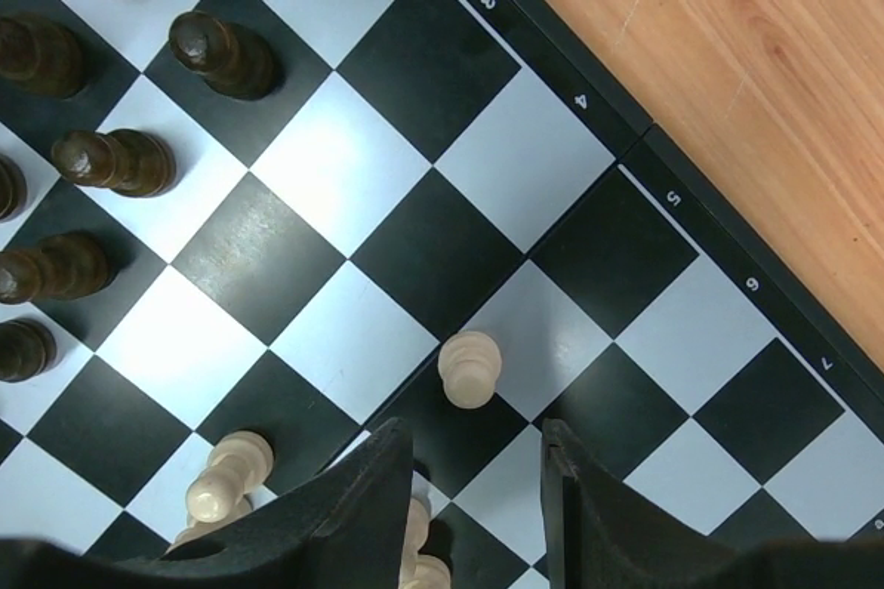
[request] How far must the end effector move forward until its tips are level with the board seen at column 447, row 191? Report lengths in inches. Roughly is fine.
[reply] 2 inches
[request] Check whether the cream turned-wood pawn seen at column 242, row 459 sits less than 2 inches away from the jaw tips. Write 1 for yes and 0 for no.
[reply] 0
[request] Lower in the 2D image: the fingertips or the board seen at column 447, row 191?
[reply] the fingertips
